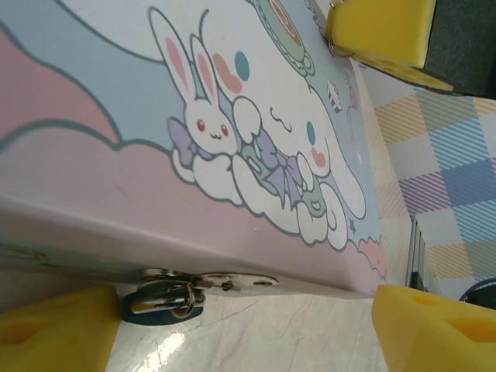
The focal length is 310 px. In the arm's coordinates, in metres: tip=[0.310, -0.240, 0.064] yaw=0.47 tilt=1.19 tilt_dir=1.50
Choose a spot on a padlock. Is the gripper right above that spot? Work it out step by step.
Padlock: at (161, 298)
Where the gripper would land: (246, 302)
Gap right in the picture ≈ -0.023 m
Gap up in the picture ≈ -0.001 m
Picture right, in the arm's axes = (cos(yaw), sin(yaw)) = (cos(0.47), sin(0.47)) = (0.892, 0.453)
Picture up, in the arm's axes = (-sin(yaw), cos(yaw)) = (-0.453, 0.892)
Move = gap right × picture right + gap up × picture up = -0.023 × (0.892, 0.453) + (-0.001) × (-0.453, 0.892) = (-0.020, -0.011) m
New position = tip + move = (0.310, -0.240) + (-0.020, -0.011) = (0.290, -0.251) m
Length of the move = √((-0.020)² + (-0.011)²) = 0.023 m
Lined up (within 0.02 m)? 0.023 ≥ 0.02, so no
